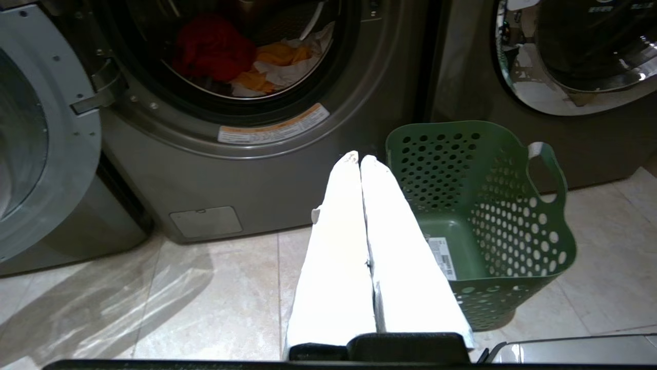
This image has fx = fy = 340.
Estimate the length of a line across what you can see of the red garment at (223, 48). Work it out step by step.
Physical size ≈ 23.4 cm
Edge pixels: (176, 42), (255, 52)
Size in the image = sqrt((255 - 176)^2 + (52 - 42)^2) = 80 px
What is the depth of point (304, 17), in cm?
103.9
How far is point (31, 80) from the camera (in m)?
0.48
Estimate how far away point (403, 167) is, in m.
0.82
